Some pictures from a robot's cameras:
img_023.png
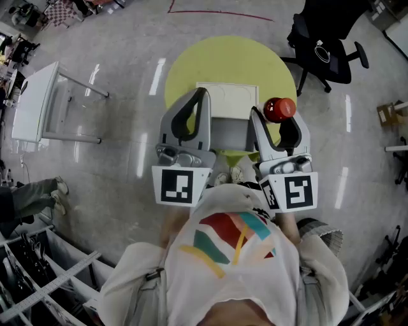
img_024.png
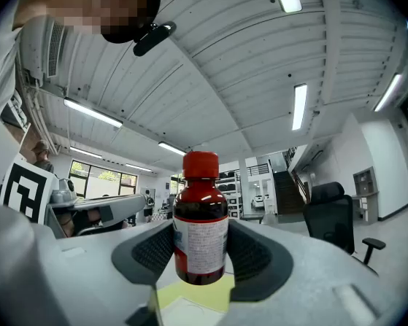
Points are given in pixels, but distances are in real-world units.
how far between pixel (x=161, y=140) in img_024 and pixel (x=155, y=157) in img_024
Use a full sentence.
Measured point to point, pixel (x=161, y=140) in img_024 and pixel (x=155, y=157) in img_024 are 1.60 m apart.
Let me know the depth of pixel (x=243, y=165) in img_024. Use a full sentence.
The depth of pixel (x=243, y=165) in img_024 is 3.72 m.
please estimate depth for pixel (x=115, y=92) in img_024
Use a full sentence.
In camera coordinates, pixel (x=115, y=92) in img_024 has a depth of 1.45 m.
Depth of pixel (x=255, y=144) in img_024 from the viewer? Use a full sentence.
The picture puts pixel (x=255, y=144) in img_024 at a depth of 3.46 m.
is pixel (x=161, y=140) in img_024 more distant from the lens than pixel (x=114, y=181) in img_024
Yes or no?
No
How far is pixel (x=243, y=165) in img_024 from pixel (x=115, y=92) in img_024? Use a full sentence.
The 3D distance between pixel (x=243, y=165) in img_024 and pixel (x=115, y=92) in img_024 comes to 3.94 m.
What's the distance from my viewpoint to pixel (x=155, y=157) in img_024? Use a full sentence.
Pixel (x=155, y=157) in img_024 appears at a camera distance of 4.18 m.
